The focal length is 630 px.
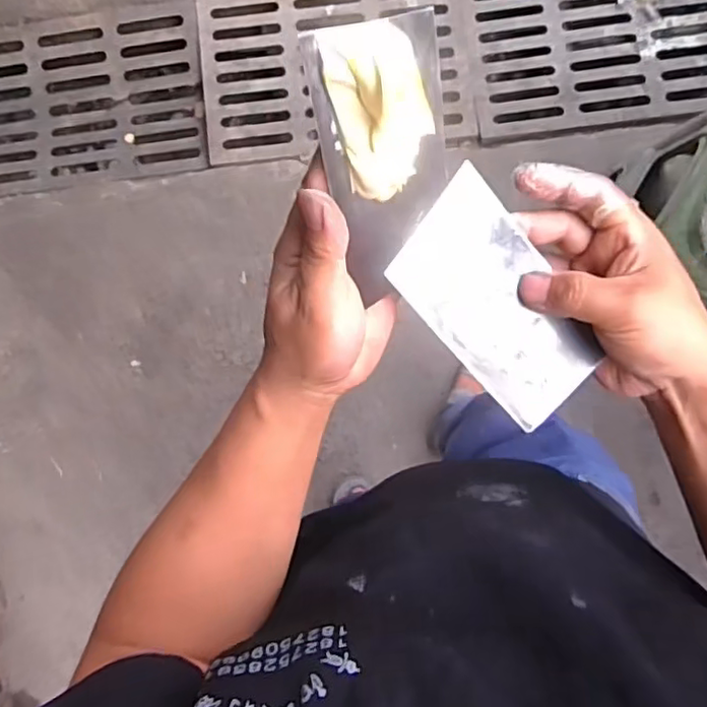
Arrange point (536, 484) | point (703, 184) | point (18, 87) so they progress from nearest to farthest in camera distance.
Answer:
point (536, 484)
point (703, 184)
point (18, 87)

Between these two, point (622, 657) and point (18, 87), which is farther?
point (18, 87)

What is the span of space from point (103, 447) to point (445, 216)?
1.327 m

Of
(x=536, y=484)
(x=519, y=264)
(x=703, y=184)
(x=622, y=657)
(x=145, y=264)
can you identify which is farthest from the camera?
(x=145, y=264)

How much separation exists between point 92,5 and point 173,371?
0.896 metres

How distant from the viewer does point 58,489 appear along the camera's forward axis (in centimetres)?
147.5

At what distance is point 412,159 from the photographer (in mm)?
308

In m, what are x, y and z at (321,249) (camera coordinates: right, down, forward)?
(-0.014, -0.047, 0.288)

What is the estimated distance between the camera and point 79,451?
146.9 centimetres

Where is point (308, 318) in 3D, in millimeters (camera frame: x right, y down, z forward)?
(-22, -17, 306)

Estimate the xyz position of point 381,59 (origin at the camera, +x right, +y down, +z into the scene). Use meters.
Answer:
(0.012, -0.124, 0.270)

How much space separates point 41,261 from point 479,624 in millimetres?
1464

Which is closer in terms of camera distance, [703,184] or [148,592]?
[148,592]

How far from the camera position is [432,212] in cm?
33.9

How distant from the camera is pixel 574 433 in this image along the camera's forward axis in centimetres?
71.4

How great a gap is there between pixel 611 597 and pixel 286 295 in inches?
8.26

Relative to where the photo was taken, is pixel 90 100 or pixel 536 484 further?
pixel 90 100

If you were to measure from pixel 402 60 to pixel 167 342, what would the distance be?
1.279 metres

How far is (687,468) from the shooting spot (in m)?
0.374

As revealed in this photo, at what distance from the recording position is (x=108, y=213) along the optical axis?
1420 mm

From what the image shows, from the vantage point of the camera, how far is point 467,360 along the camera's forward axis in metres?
0.357

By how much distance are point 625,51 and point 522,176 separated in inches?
55.85

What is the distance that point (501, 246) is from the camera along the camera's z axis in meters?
0.354
